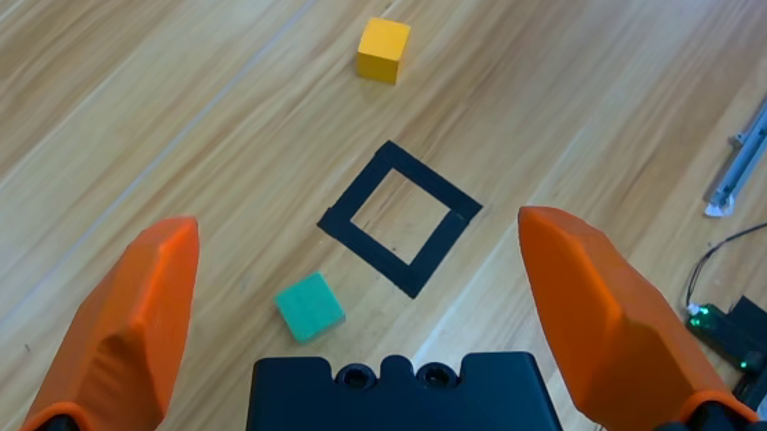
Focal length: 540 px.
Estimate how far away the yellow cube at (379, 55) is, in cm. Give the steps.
True size ≈ 5.2 cm
Opposite edges: (374, 78), (388, 21)
Size in the image = √((388 − 374)² + (78 − 21)²) = 59 px
Distance = focal length × true size / size in the image = 540 × 5.2 / 59 = 47.6 cm
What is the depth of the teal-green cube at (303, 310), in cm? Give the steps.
True size ≈ 4.0 cm
Opposite edges: (285, 321), (332, 295)
Size in the image = √((332 − 285)² + (321 − 295)²) = 54 px
Distance = focal length × true size / size in the image = 540 × 4.0 / 54 = 40.0 cm
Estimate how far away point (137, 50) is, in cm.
53.7
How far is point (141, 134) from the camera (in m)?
0.506
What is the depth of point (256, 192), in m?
0.481
